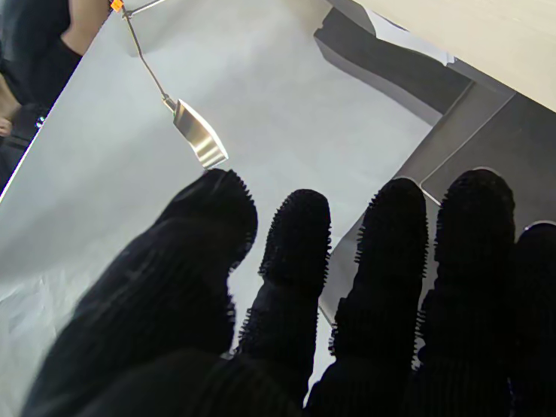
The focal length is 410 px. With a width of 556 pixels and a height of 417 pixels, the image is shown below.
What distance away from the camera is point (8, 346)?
3.272 feet

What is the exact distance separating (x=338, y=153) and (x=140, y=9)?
60.1 centimetres

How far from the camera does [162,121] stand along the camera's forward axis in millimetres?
958

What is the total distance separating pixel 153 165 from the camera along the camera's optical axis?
0.953m

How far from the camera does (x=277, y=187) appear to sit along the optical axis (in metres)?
0.694

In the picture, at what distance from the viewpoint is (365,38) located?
729 mm

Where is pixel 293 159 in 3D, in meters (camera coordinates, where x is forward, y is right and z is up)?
(0.701, 0.030, 0.084)

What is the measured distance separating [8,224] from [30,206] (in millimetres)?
87

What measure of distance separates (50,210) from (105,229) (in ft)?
0.759

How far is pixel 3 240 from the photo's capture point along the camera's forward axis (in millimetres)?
1171

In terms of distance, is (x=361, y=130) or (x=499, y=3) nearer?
(x=499, y=3)

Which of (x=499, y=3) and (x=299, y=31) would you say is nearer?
(x=499, y=3)

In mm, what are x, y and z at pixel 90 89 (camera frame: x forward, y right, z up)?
(1012, -423, 273)

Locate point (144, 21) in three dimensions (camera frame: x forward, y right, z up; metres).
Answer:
(0.937, -0.284, 0.406)

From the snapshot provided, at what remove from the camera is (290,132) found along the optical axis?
74.1cm

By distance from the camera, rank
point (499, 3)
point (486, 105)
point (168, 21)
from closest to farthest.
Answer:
point (499, 3)
point (486, 105)
point (168, 21)

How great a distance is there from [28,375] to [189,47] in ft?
2.455

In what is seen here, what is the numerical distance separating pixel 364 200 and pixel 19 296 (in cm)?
89.0

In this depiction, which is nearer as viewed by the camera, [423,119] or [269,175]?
[423,119]

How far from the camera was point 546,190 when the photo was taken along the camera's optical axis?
0.436 m

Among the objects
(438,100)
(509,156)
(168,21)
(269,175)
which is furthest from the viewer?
(168,21)

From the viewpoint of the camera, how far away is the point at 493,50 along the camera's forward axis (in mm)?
368

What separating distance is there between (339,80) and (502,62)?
1.248 ft
